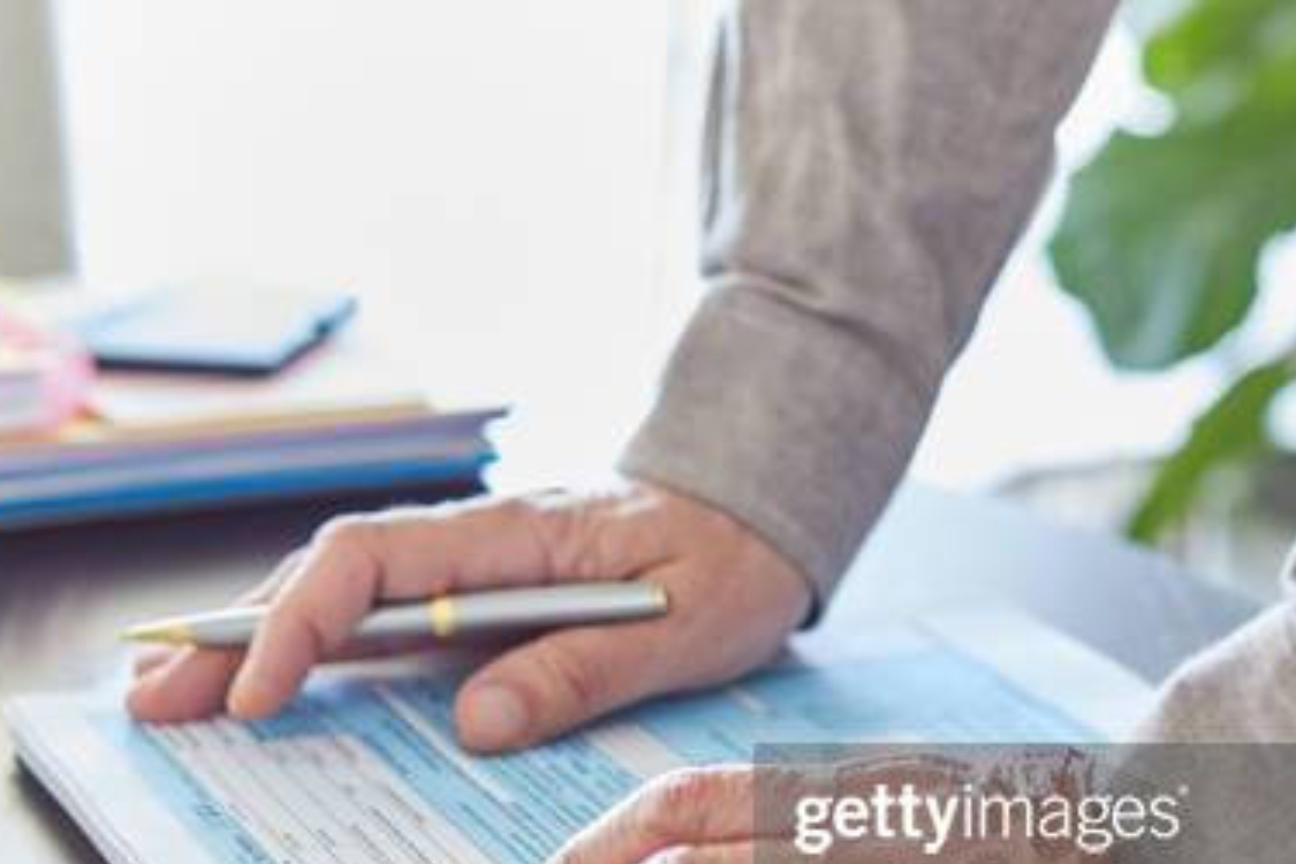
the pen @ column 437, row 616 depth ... 1072 millimeters
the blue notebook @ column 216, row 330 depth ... 1298 millimeters
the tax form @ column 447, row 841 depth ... 967 millimeters
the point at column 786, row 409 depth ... 1118 millimeters
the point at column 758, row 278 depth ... 1139 millimeters
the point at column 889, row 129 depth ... 1136 millimeters
